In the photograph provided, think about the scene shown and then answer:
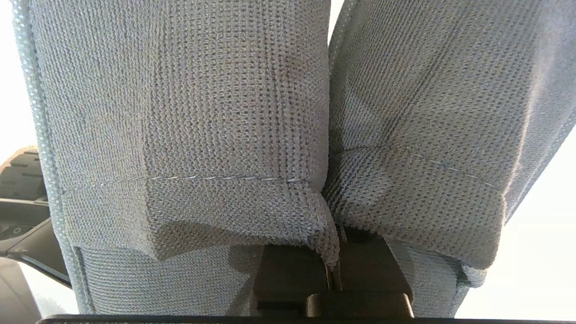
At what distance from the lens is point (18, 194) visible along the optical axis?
0.328 metres

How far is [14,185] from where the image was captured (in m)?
0.336

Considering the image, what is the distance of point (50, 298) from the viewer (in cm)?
24.1

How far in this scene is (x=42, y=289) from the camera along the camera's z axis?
0.237 meters

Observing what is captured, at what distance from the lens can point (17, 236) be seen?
25.2cm

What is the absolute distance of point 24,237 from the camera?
0.248m

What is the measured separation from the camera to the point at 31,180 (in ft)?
1.126

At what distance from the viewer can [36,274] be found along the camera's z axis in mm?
230

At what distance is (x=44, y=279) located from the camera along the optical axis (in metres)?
0.233
